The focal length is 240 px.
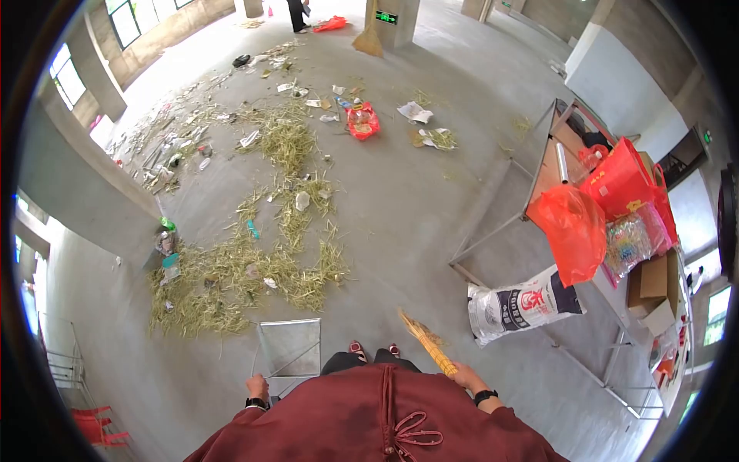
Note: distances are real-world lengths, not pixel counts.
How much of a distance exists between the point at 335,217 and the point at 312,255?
29.6 cm

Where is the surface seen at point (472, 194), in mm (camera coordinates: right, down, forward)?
(740, -228, 1718)

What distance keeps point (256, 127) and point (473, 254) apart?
2.048 meters

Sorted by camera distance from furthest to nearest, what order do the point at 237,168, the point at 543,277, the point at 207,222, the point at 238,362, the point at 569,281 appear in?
the point at 237,168
the point at 207,222
the point at 238,362
the point at 543,277
the point at 569,281

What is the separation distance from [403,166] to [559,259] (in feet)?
4.327

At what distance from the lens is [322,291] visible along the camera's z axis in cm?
135.9

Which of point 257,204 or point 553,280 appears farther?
point 257,204

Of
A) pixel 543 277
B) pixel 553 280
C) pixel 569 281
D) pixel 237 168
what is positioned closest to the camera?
pixel 569 281

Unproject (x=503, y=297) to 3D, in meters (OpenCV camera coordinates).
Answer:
(0.695, 0.401, 1.123)

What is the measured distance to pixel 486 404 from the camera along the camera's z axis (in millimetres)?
387

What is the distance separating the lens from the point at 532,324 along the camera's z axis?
3.207 ft

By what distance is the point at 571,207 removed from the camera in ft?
2.038

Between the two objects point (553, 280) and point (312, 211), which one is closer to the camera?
point (553, 280)

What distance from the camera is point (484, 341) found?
1.279 meters

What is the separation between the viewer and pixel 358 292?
4.521 ft

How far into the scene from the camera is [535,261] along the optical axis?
1.574 meters

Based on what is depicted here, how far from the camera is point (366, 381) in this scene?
27.0cm

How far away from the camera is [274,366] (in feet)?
3.301

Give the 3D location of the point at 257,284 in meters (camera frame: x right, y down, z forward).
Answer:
(-0.749, 0.379, 1.320)

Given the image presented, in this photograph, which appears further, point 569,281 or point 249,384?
point 569,281

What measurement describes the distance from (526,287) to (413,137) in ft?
4.699

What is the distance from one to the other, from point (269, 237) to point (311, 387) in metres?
1.346

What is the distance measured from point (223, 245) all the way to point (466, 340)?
68.86 inches
